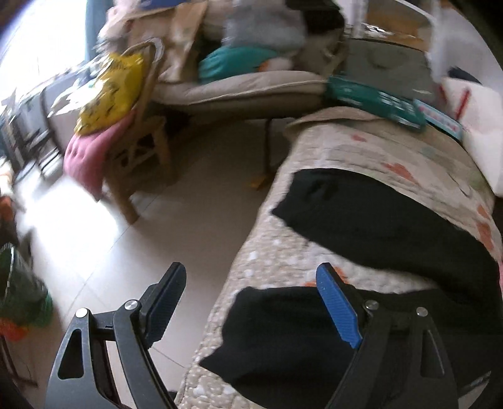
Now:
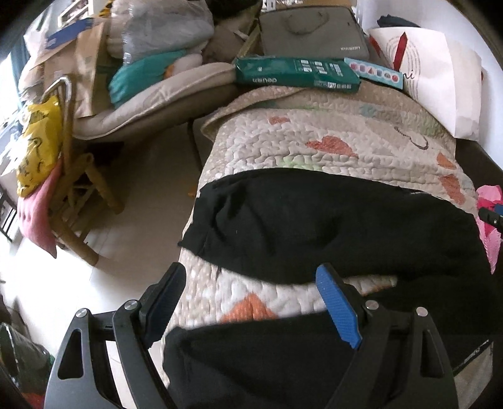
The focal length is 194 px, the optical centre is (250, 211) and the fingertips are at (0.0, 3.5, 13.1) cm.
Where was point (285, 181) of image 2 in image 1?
[368, 186]
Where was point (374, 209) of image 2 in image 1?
[429, 230]
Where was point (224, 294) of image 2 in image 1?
[310, 264]
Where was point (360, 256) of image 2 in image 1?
[418, 260]
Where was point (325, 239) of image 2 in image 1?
[393, 241]
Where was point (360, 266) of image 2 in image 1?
[415, 269]
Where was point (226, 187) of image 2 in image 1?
[321, 177]
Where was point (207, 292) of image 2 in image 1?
[291, 260]
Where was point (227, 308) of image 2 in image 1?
[312, 276]
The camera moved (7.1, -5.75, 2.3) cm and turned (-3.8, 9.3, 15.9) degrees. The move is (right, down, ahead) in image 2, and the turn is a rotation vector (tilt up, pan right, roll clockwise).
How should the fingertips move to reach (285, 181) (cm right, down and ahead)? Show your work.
In image 1: (368, 186)
Lens distortion: too large to triangulate
Depth by eye ≈ 25.5 cm
Right of the camera ≈ 4.7 cm
Down from the camera ≈ -4.1 cm
Offset = (right, down, depth) − fingertips = (4.7, -4.1, 25.5) − (0.0, 3.5, 13.1) = (4.7, -7.6, 12.4) cm
Between the fingers? no
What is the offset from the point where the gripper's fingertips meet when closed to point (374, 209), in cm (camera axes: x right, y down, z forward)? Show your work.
In image 1: (429, 230)
Lens distortion: too large to triangulate
Depth by eye ≈ 22.8 cm
Right of the camera ≈ 17.1 cm
Down from the camera ≈ -0.4 cm
Offset = (right, down, depth) − fingertips = (17.1, -0.4, 22.8) − (0.0, 3.5, 13.1) = (17.1, -3.9, 9.7) cm
Between the fingers? no
